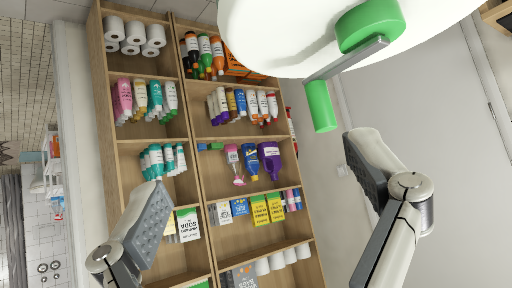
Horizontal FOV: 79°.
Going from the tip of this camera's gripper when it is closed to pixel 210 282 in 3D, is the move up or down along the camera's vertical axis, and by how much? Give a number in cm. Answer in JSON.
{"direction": "down", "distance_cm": 71.6}

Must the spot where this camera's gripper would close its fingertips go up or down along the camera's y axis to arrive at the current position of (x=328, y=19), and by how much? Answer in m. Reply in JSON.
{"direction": "up", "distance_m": 0.126}

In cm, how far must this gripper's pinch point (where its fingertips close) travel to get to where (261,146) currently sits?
212.1

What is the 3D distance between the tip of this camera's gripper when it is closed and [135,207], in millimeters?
47

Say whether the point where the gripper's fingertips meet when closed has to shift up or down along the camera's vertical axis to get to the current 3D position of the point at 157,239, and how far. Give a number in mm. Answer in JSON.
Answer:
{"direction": "down", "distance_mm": 22}

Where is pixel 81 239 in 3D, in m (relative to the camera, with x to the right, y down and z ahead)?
(-0.887, 0.486, 1.582)

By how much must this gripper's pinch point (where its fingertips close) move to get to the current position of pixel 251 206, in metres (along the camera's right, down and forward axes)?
(-0.027, 0.375, 1.807)

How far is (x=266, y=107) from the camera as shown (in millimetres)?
2262

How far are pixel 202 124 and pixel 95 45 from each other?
807 millimetres

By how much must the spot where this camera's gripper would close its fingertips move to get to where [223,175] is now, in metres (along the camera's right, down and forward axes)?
(-0.227, 0.207, 2.055)

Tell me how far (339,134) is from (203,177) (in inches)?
40.63

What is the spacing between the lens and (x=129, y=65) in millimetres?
1989

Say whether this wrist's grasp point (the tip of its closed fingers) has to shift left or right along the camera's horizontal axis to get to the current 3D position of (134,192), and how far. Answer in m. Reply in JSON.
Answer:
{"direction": "left", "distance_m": 0.049}

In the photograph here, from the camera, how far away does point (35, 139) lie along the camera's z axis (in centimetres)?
367.5

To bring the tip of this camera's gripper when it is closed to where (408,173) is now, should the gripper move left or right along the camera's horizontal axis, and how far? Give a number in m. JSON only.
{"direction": "right", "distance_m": 0.046}

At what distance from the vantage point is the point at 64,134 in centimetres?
167.2

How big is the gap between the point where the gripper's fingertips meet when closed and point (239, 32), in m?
0.180

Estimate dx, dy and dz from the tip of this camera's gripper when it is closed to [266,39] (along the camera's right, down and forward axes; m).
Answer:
(0.011, -0.112, 0.162)

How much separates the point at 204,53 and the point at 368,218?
1.568 meters

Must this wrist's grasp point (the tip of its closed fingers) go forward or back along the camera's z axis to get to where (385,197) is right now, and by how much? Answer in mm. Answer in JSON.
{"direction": "back", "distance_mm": 32}
